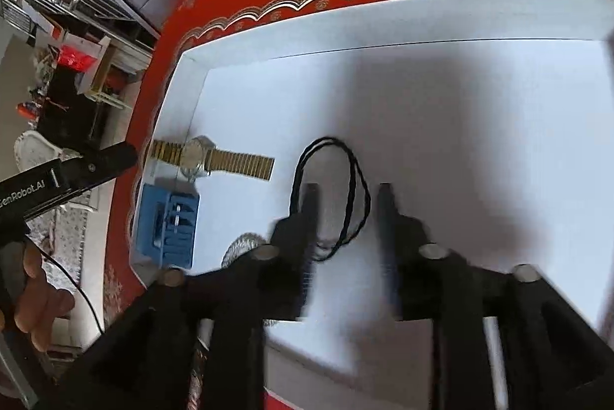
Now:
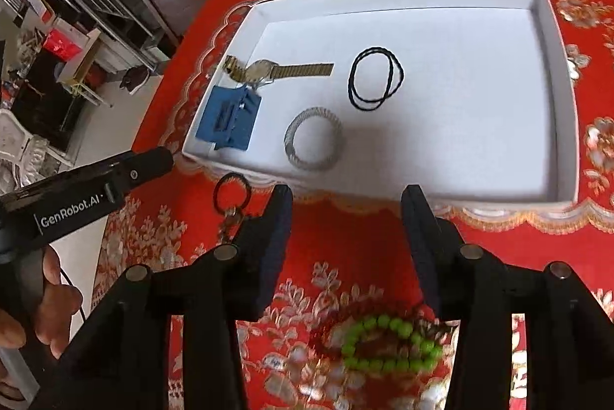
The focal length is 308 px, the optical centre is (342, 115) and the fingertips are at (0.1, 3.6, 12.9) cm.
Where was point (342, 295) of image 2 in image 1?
out of view
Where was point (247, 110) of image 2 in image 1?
[181, 222]
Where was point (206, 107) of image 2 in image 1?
[140, 212]
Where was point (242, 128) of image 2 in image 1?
[179, 245]
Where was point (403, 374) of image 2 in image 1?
out of view
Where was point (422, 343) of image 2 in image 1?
out of view
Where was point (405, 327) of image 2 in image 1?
out of view
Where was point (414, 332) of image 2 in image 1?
out of view
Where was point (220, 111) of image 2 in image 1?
[157, 216]
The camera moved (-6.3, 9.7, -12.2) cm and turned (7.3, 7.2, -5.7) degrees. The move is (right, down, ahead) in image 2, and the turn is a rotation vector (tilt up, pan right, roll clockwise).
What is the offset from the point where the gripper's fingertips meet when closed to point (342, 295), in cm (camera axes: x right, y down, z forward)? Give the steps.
In image 1: out of view, so can't triangulate
Estimated depth ≈ 19.7 cm
Right of the camera ≈ 0.0 cm
Down from the camera ≈ 13.0 cm
Offset = (right, down, depth) - fingertips = (0.0, 13.0, 19.7) - (0.1, 3.6, 12.9) = (-0.1, 9.4, 6.8) cm
If I closed now, would that point be between the fingertips? no
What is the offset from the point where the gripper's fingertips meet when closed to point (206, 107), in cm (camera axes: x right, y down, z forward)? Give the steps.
In image 1: (140, 212)
Lens distortion: too large to triangulate
Estimated depth ≈ 29.7 cm
Right of the camera ≈ -14.1 cm
Down from the camera ≈ -0.9 cm
Offset = (right, down, depth) - fingertips = (-14.1, -0.9, 29.7) - (0.1, 3.6, 12.9) = (-14.2, -4.5, 16.8) cm
If I closed now, would that point be between the fingertips? no
